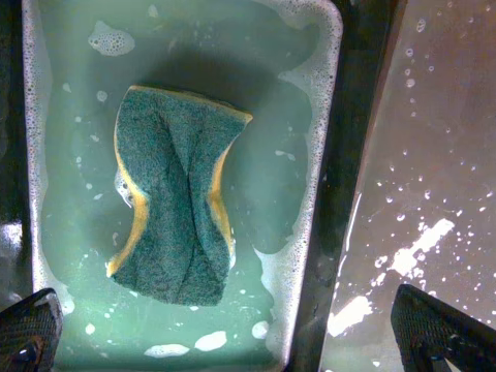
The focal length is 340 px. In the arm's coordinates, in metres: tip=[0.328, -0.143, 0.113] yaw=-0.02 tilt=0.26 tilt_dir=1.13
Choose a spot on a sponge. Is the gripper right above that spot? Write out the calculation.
Sponge: at (175, 196)
Spot straight below the gripper: (208, 208)
Offset right in the image ≈ -0.019 m
Offset up in the image ≈ 0.009 m
Image right, in the arm's axes = (cos(yaw), sin(yaw)) = (cos(-0.02), sin(-0.02)) = (1.000, -0.020)
Image up, in the arm's axes = (-sin(yaw), cos(yaw)) = (0.020, 1.000)
Move = offset right × image right + offset up × image up = -0.019 × (1.000, -0.020) + 0.009 × (0.020, 1.000) = (-0.019, 0.009) m
New position = tip + move = (0.328, -0.143) + (-0.019, 0.009) = (0.309, -0.134) m
Distance to move = √((-0.019)² + 0.009²) = 0.021 m
Lined up (within 0.02 m)? 0.021 ≥ 0.02, so no
